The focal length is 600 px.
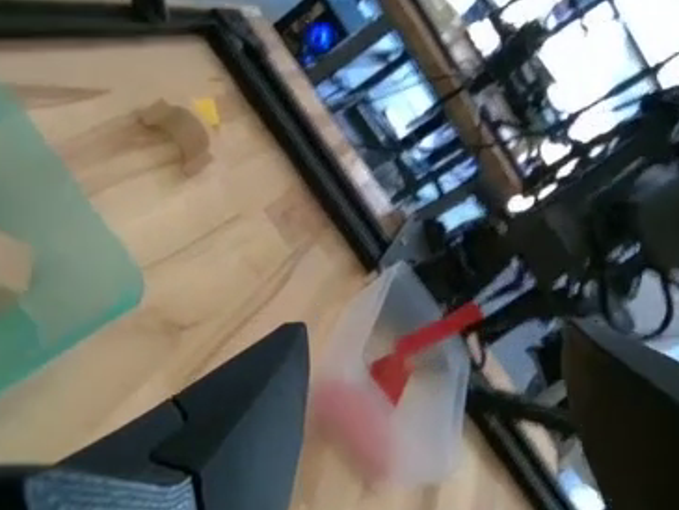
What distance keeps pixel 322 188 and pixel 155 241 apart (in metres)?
0.263

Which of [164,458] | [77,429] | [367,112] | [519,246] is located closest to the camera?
[164,458]

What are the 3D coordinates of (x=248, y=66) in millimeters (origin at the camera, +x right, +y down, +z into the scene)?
(-96, -202, 648)

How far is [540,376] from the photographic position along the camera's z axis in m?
2.245

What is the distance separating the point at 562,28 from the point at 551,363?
2969mm

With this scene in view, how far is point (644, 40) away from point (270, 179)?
4598mm

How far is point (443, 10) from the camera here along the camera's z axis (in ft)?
7.489

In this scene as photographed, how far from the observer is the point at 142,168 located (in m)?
0.455

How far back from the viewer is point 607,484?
8.8 centimetres

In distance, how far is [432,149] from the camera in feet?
9.998

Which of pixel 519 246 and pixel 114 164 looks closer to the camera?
pixel 114 164

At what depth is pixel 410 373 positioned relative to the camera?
642 mm

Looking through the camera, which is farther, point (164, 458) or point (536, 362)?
point (536, 362)

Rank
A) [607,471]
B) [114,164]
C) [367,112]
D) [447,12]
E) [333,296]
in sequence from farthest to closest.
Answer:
1. [367,112]
2. [447,12]
3. [333,296]
4. [114,164]
5. [607,471]

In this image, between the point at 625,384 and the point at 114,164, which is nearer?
the point at 625,384

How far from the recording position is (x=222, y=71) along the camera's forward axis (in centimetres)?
63.0

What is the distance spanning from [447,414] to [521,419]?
0.192m

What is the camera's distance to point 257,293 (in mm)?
491

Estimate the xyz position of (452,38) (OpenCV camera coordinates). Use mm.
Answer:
(421, -801, 2188)

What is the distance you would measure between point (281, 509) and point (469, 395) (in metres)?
0.639

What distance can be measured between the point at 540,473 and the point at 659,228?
0.468m

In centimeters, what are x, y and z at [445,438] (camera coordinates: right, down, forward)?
(8.9, 15.3, 50.2)

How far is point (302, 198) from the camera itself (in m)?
0.635
